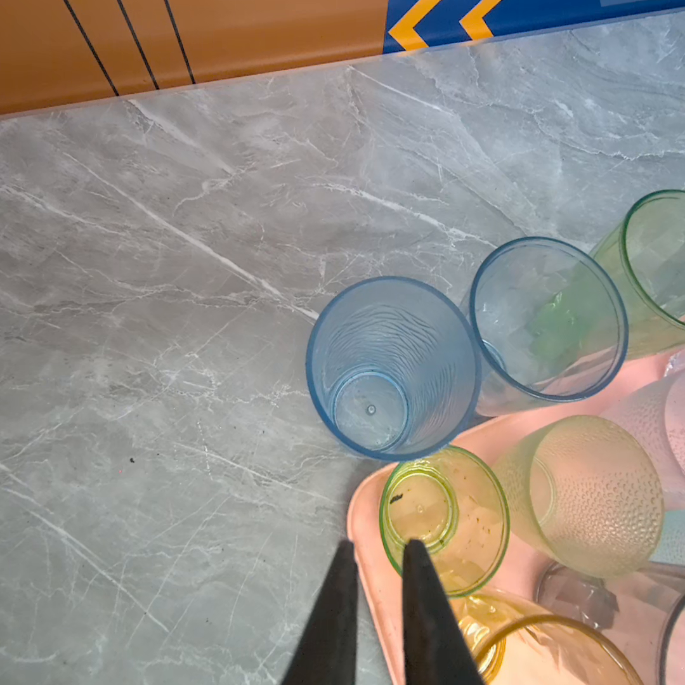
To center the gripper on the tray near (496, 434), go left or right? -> right
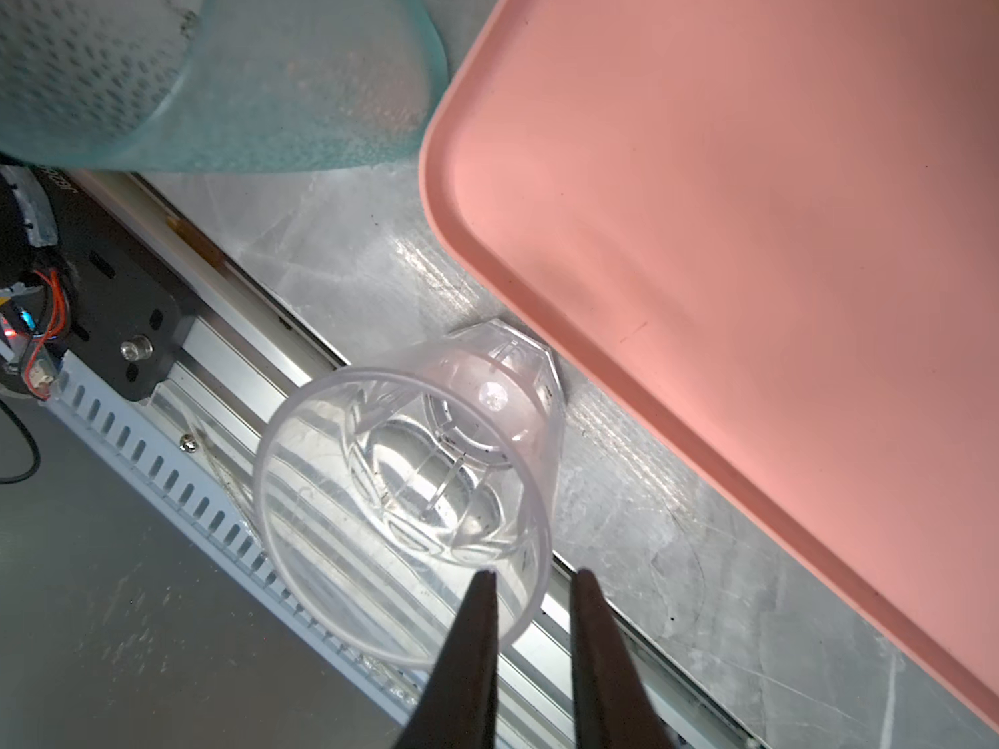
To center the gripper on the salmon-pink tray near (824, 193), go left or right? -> right
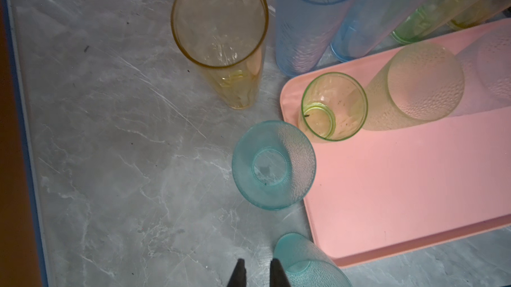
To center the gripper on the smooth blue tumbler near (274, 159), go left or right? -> right
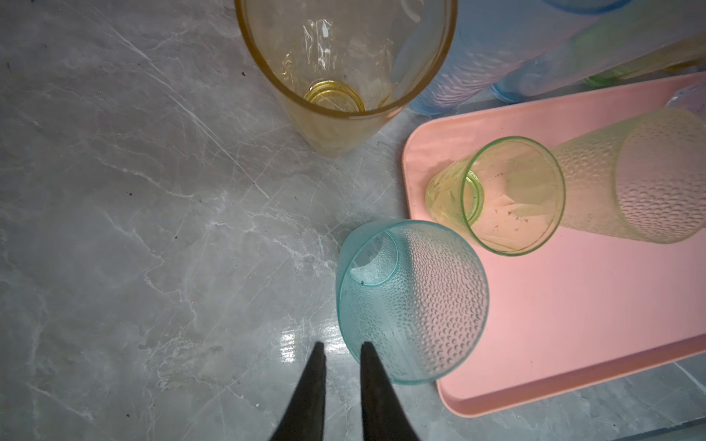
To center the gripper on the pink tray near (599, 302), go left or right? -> right
